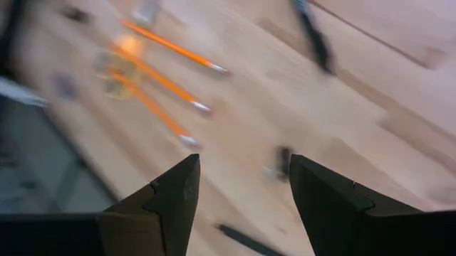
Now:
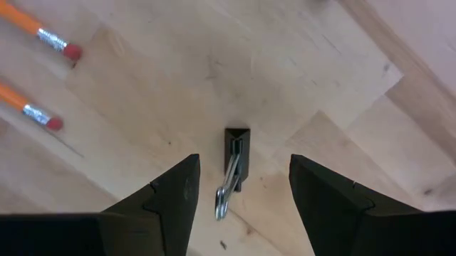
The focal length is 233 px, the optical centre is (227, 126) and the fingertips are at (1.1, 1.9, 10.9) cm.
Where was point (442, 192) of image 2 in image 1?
[444, 195]
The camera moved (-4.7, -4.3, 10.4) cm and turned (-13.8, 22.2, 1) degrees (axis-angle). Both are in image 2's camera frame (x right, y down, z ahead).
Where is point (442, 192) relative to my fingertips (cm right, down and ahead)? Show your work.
Same point in image 1: (444, 195)
Lens distortion: small
Corrected for the turn = (444, 195) rotated by (13.8, -22.2, -1) degrees = (312, 126)
Shift in x = 312 - 442 = -130 px
Pixels from centre = 312 - 227 = 85 px
Depth = (focal length · move right - pixels from centre · move ahead) / shift = (233 · (-4.7) - 85 · 10.4) / (-130) = (-1095.1 - 884) / (-130) = -1979.1 / (-130) = 15.2 cm
Right of the camera ≈ 14.3 cm
Down from the camera ≈ 4.4 cm
From the fingertips = (right, down, depth) - fingertips = (14.3, 4.4, 15.2) - (1.1, 1.9, 10.9) = (13.2, 2.5, 4.3) cm
Between the fingers? no
